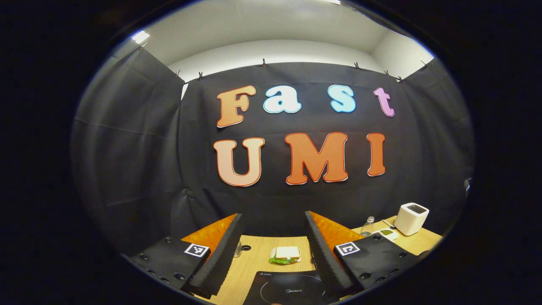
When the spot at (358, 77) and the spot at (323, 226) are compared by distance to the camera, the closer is the spot at (323, 226).
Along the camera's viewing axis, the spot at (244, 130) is 745 mm out.
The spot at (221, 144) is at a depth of 757 mm.
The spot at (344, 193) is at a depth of 662 mm.
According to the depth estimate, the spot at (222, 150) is 756 mm from the camera.
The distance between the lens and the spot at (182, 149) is 755 mm.
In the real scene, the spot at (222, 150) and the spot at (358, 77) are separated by 1105 mm, point to point.
